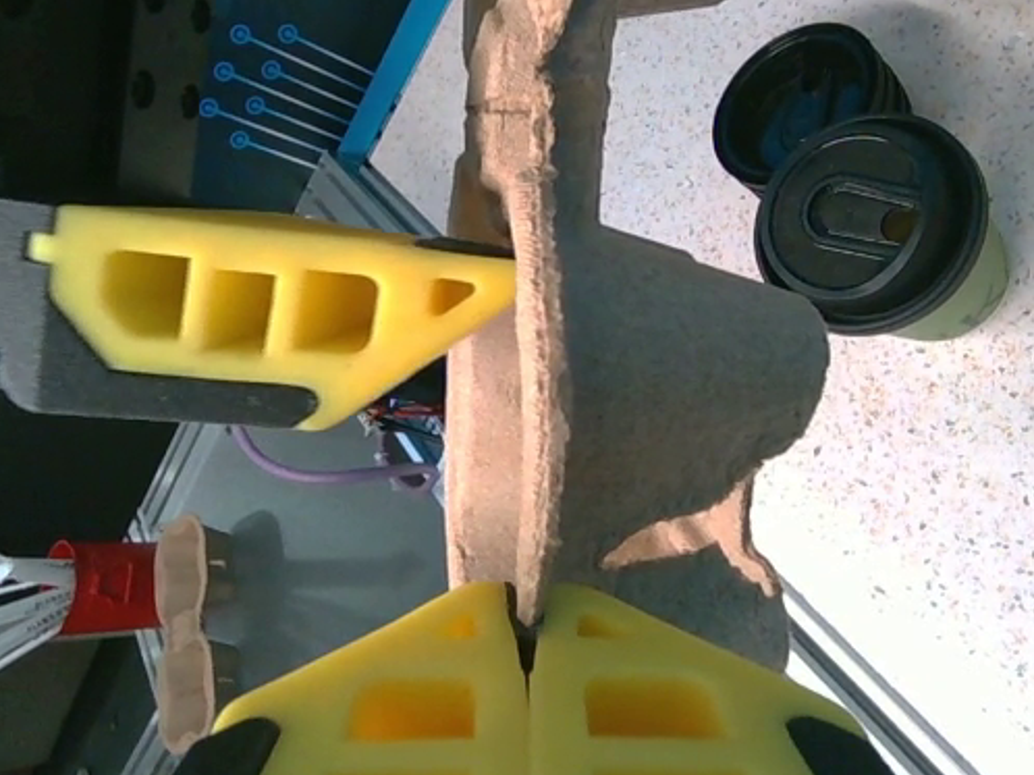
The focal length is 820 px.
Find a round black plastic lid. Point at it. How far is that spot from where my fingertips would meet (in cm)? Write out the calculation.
Where the fingertips would meet: pixel (530, 626), depth ~ 9.3 cm
Round black plastic lid: pixel (873, 221), depth ~ 30.5 cm
Forward = object depth - fingertip depth = 30.5 - 9.3 = 21.2 cm
Right of the fingertips ~ 13.2 cm
Down from the fingertips ~ -7.3 cm
Total distance = sqrt(forward**2 + right**2 + down**2) = sqrt(21.2**2 + 13.2**2 + (-7.3)**2) = 26.0 cm
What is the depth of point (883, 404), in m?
0.406
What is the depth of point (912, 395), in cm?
39.8
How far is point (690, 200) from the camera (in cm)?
50.9
